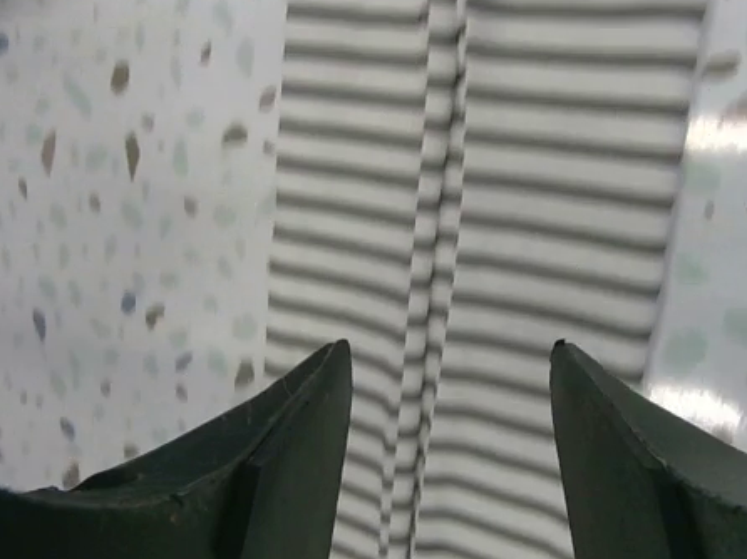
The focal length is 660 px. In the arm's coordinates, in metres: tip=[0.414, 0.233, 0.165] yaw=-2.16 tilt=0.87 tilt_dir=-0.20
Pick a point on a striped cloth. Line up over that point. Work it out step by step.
Striped cloth: at (493, 22)
Where the gripper would land: (595, 291)
Error right in the image ≈ -0.046 m
Error up in the image ≈ 0.118 m
Image right, in the arm's axes = (cos(yaw), sin(yaw)) = (cos(-2.16), sin(-2.16)) = (-0.556, -0.831)
Image up, in the arm's axes = (-sin(yaw), cos(yaw)) = (0.831, -0.556)
Move = error right × image right + error up × image up = -0.046 × (-0.556, -0.831) + 0.118 × (0.831, -0.556) = (0.124, -0.027) m
New position = tip + move = (0.414, 0.233) + (0.124, -0.027) = (0.538, 0.206) m
Length of the move = √(0.124² + (-0.027)²) = 0.127 m
Lined up to begin with (within 0.02 m)? 0.127 ≥ 0.02, so no
